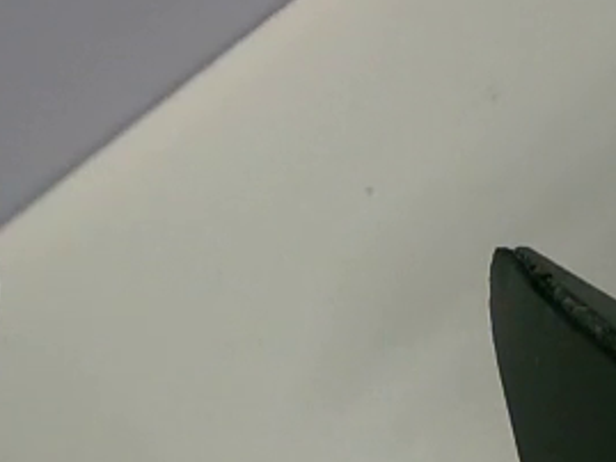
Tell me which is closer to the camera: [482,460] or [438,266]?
[482,460]

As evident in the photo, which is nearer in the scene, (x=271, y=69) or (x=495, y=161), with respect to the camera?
(x=495, y=161)

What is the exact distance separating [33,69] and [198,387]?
20.0cm

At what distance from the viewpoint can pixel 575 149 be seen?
0.438 meters

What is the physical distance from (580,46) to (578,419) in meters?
0.383

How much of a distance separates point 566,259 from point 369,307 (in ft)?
0.315

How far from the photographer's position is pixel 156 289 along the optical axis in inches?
19.63

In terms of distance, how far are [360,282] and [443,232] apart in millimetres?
48

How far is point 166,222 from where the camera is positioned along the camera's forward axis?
515mm

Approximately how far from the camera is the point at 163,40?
0.527 metres

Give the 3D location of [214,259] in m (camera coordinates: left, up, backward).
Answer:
(0.052, -0.015, -0.492)

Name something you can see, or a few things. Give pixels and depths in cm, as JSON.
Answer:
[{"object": "counter", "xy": [461, 170], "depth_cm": 45.8}]

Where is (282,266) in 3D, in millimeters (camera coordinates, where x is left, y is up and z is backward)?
(14, -18, -475)

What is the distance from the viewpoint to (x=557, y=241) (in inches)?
16.70

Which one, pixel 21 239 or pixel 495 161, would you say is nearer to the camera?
pixel 495 161

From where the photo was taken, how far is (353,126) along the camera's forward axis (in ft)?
1.618

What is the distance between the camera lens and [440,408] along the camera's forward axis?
41.4cm

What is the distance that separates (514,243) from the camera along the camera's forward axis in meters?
0.432
